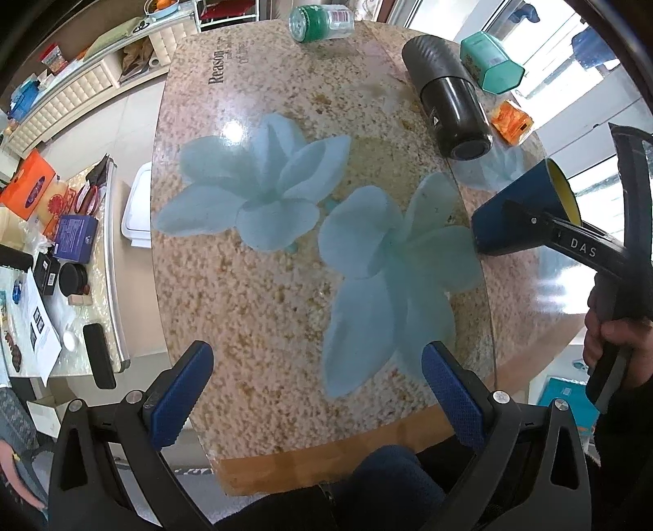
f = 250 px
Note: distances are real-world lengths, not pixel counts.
Measured point to point, the spot at pixel (427,134) and the spot at pixel (532,317) are 11 inches apart.
Looking at the spot at pixel (224,374) and the spot at pixel (427,134), the camera sits closer to the spot at pixel (224,374).
The camera sees the spot at pixel (283,87) at a depth of 9 inches.
Ranking the spot at pixel (532,317) and the spot at pixel (204,302) by depth, the farther comes out as the spot at pixel (532,317).
